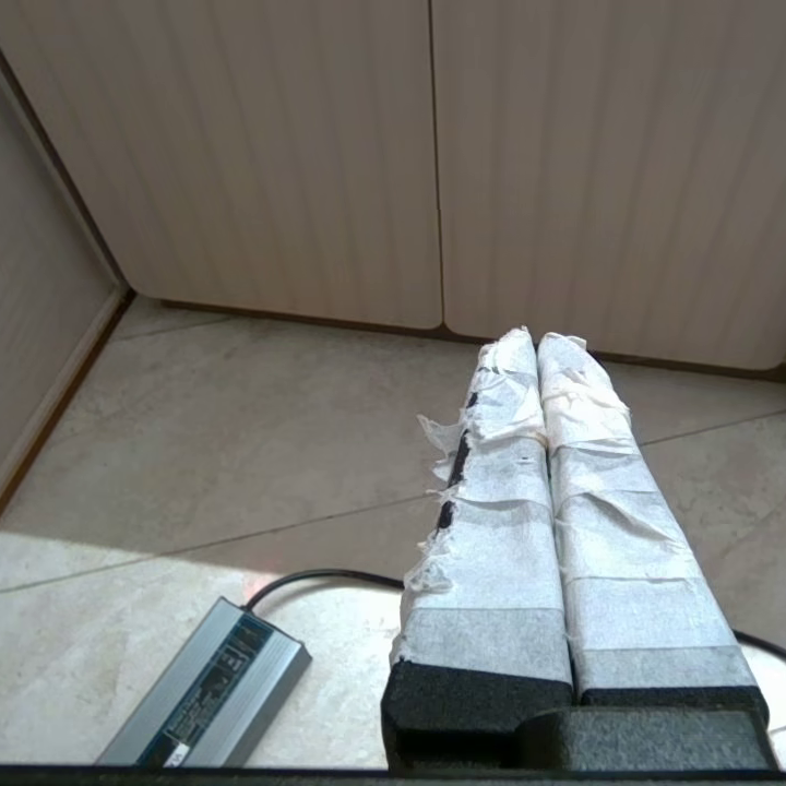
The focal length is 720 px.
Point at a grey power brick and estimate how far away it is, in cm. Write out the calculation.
Position in the image: (206, 698)
Edges: (161, 674), (256, 745)
Size in pixels = sqrt((256 - 161)^2 + (745 - 674)^2) = 119 px
True size ≈ 11.2 cm
Distance = focal length * true size / size in pixels = 720 * 11.2 / 119 = 67.8 cm
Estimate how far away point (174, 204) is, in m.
0.83
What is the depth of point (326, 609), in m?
0.77
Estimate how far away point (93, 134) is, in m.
0.76
